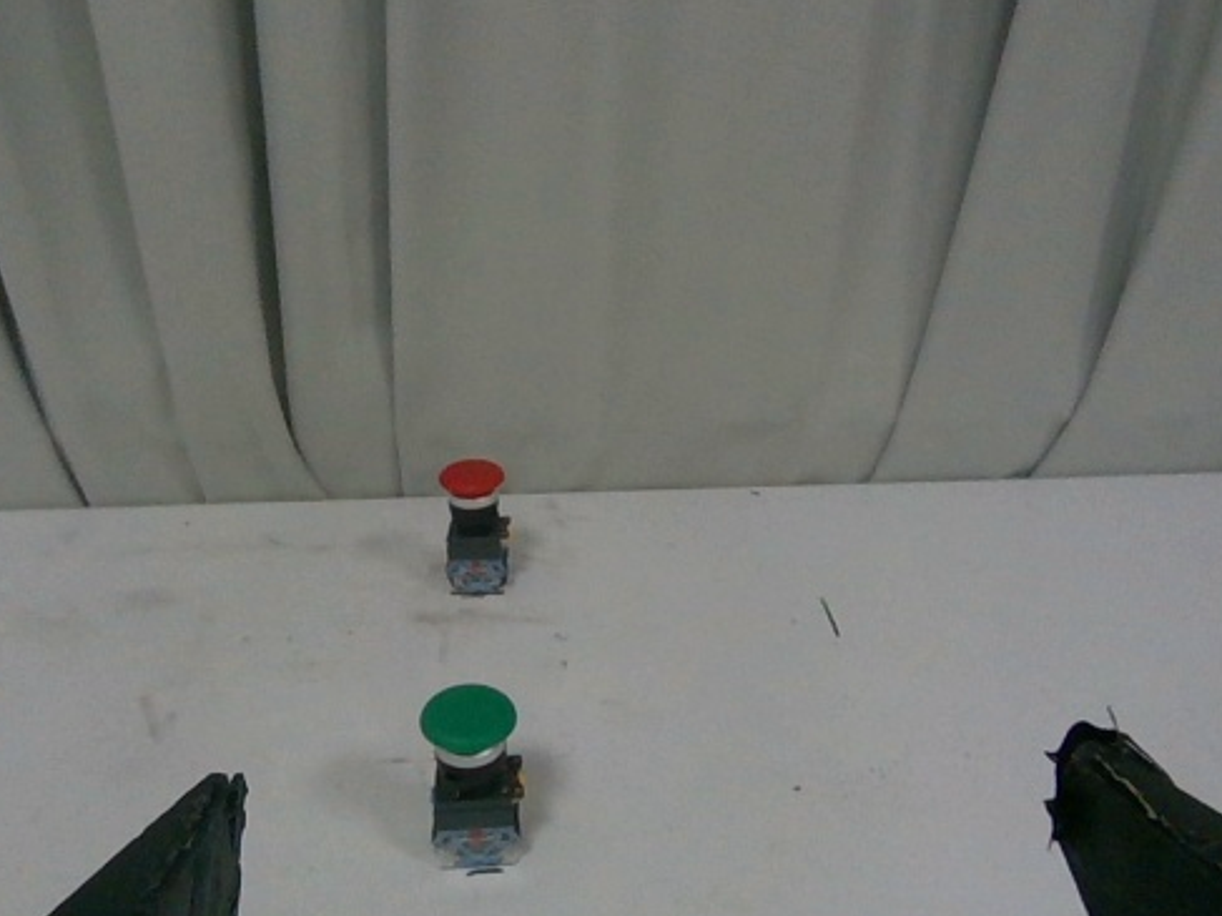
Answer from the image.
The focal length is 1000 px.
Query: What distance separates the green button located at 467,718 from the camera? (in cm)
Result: 39.3cm
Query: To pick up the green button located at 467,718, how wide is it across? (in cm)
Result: 3.7cm
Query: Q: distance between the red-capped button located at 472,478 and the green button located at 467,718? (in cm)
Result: 21.3cm
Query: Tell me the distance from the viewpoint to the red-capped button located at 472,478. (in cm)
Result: 57.6cm
